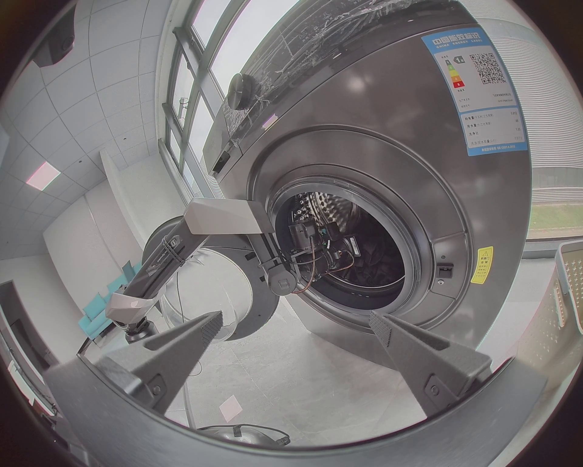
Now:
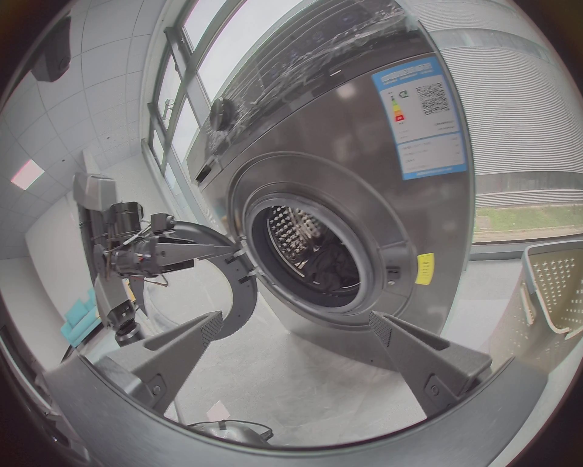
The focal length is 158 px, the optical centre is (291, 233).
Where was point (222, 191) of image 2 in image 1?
[242, 179]
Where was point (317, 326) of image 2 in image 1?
[340, 327]
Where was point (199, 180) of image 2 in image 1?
[216, 170]
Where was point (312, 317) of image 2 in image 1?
[336, 317]
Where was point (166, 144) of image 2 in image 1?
[182, 142]
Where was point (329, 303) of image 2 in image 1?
[359, 304]
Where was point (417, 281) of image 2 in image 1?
[472, 279]
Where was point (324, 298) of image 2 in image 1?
[354, 299]
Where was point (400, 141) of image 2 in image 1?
[461, 110]
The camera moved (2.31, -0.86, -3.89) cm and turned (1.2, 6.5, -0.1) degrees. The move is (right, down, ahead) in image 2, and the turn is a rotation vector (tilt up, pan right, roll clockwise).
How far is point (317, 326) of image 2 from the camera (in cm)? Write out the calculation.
Same point in image 1: (340, 327)
Lens distortion: too large to triangulate
Depth by eye ≈ 45.6 cm
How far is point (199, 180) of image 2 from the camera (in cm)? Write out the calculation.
Same point in image 1: (216, 170)
Lens distortion: too large to triangulate
Depth by eye ≈ 39.6 cm
